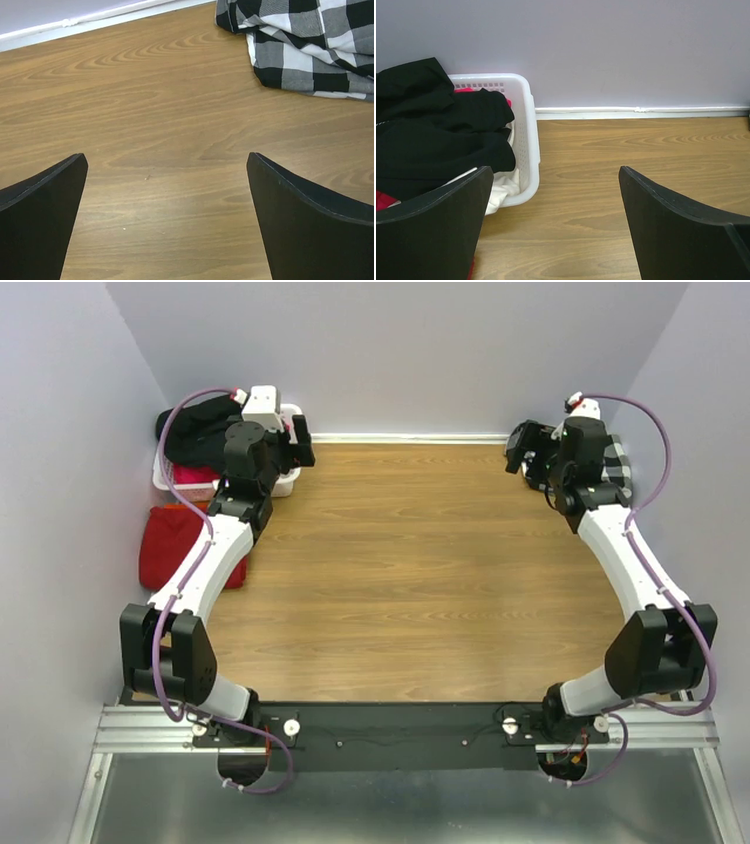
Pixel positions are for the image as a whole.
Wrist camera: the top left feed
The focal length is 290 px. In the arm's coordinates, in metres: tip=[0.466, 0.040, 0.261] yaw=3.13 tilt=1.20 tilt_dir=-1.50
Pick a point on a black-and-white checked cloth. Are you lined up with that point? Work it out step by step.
Black-and-white checked cloth: pixel (320, 12)
Going straight down, the gripper lands at: (213, 192)
Offset right in the picture ≈ 0.157 m
Offset up in the picture ≈ 0.223 m
Picture right, in the arm's axes = (cos(yaw), sin(yaw)) = (cos(3.13), sin(3.13)) = (-1.000, 0.012)
Picture up, in the arm's axes = (-sin(yaw), cos(yaw)) = (-0.012, -1.000)
Move = offset right * picture right + offset up * picture up = 0.157 * (-1.000, 0.012) + 0.223 * (-0.012, -1.000) = (-0.160, -0.221) m
Goal = tip + move = (0.466, 0.040) + (-0.160, -0.221) = (0.306, -0.181) m
Length of the move = sqrt((-0.160)^2 + (-0.221)^2) = 0.273 m
Lined up (within 0.02 m)? 0.273 >= 0.02, so no
